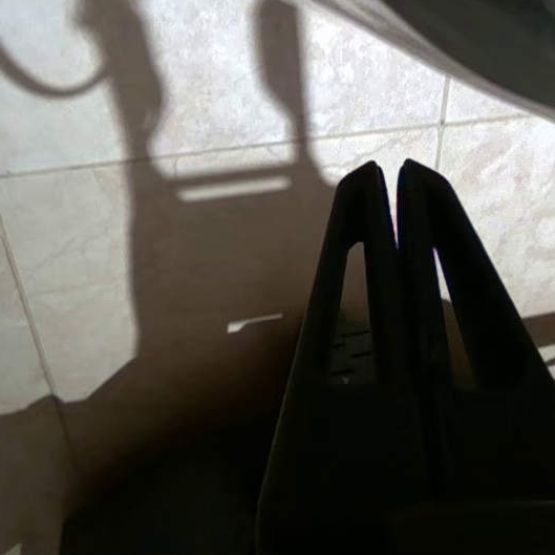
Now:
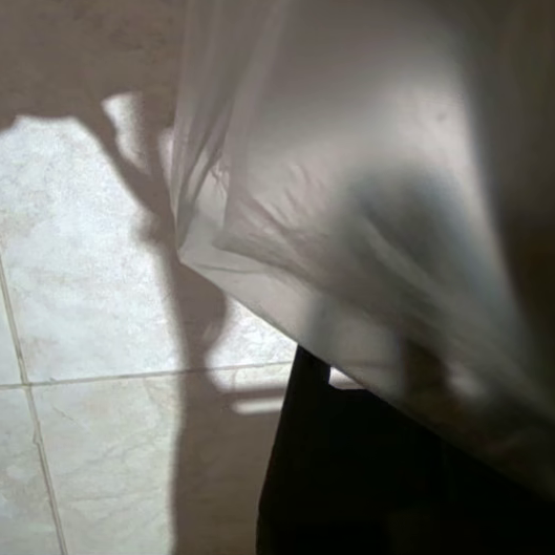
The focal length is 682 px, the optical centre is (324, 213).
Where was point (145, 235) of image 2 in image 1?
[79, 22]
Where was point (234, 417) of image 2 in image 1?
[179, 205]
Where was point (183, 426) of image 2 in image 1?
[133, 216]
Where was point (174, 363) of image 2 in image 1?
[119, 153]
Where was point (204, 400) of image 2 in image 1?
[150, 189]
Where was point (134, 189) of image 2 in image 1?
out of view
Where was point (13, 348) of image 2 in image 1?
out of view
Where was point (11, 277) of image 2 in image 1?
out of view
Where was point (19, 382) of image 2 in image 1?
out of view
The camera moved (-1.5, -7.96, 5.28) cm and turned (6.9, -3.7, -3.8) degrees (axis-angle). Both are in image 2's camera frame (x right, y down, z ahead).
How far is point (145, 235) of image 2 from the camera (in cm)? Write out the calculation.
Same point in image 1: (79, 22)
Lens distortion: small
Without the rotation = (79, 22) rotated by (-6.9, 3.7, 3.8) degrees = (143, 97)
Parallax in y = 97 - 235 = -138 px
Pixels from centre = 97 - 213 = -116 px
Depth = (focal length * move down - pixels from centre * move ahead) / parallax = (682 * (-7.96) - (-116) * 5.28) / (-138) = (-5428.72 - (-612.48)) / (-138) = -4816.24 / (-138) = 34.9 cm
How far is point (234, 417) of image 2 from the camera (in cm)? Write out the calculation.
Same point in image 1: (179, 205)
Lens distortion: small
Without the rotation = (179, 205) rotated by (-6.9, 3.7, 3.8) degrees = (222, 279)
Parallax in y = 279 - 417 = -138 px
Pixels from centre = 279 - 213 = 66 px
Depth = (focal length * move down - pixels from centre * move ahead) / parallax = (682 * (-7.96) - 66 * 5.28) / (-138) = (-5428.72 - 348.48) / (-138) = -5777.2 / (-138) = 41.9 cm
